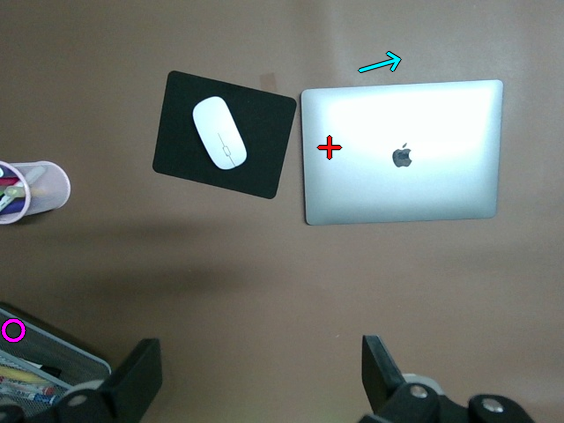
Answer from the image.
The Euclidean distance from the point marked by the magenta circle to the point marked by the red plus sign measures 61.4 centimetres.
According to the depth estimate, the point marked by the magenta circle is 57.9 centimetres from the camera.
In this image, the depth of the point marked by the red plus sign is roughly 52.8 centimetres.
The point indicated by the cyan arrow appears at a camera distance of 50.8 centimetres.
